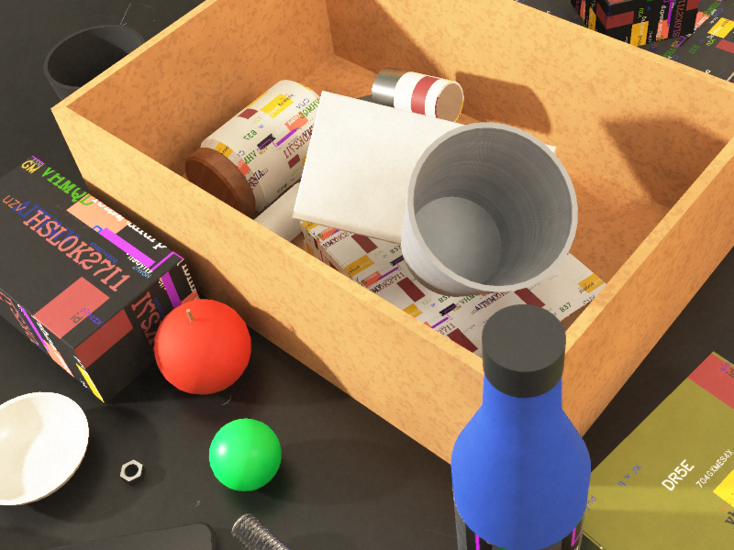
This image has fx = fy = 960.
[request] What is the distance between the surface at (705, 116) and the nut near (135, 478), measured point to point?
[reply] The vector from the surface at (705, 116) to the nut near (135, 478) has a length of 418 mm.
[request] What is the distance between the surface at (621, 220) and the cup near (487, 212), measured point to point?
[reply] The vector from the surface at (621, 220) to the cup near (487, 212) has a length of 157 mm.
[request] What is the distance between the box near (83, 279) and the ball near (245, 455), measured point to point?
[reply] The vector from the box near (83, 279) to the ball near (245, 455) has a length of 165 mm.
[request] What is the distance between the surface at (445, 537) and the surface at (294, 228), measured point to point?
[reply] The vector from the surface at (445, 537) to the surface at (294, 228) has a length of 248 mm.
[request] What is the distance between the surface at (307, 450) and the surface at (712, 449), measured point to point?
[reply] The vector from the surface at (307, 450) to the surface at (712, 449) has a length of 234 mm.
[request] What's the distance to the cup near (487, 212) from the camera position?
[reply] The cup near (487, 212) lies at roughly 564 mm from the camera.
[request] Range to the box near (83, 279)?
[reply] The box near (83, 279) is at a depth of 616 mm.
